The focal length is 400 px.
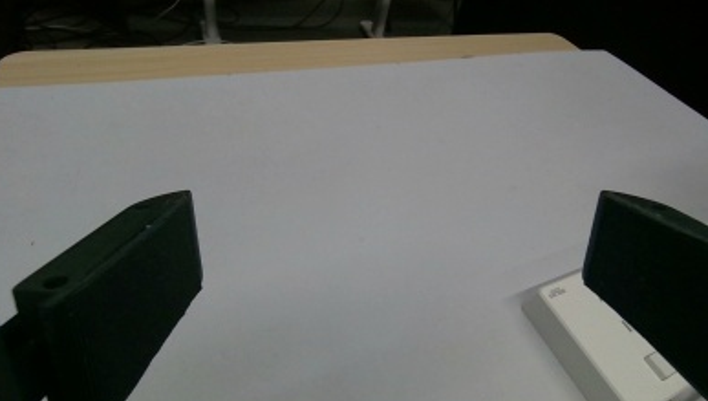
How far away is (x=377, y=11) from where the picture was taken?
181.1 centimetres

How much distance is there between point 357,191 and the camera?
32.7 cm

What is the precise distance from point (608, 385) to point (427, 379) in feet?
0.347

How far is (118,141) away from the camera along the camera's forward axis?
1.047ft

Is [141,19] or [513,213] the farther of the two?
[141,19]

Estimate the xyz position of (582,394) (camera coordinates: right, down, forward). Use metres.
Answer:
(0.144, 0.122, 0.243)

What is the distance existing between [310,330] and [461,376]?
9.7 centimetres

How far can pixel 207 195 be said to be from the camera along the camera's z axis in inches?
11.74

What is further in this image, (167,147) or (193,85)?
(193,85)

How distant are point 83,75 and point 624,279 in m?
0.459

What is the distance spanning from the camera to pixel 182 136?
1.102 feet

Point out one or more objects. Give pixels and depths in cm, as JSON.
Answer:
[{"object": "white power strip", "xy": [600, 346], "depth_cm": 24.0}]

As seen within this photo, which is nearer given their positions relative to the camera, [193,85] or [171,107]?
[171,107]

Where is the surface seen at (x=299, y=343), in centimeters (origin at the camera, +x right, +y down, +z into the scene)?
(-3.2, 8.5, 23.6)

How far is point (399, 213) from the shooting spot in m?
0.319

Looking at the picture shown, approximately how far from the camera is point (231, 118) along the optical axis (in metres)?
0.362

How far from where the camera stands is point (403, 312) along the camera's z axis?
261mm

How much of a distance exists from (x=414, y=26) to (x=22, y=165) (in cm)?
199.7
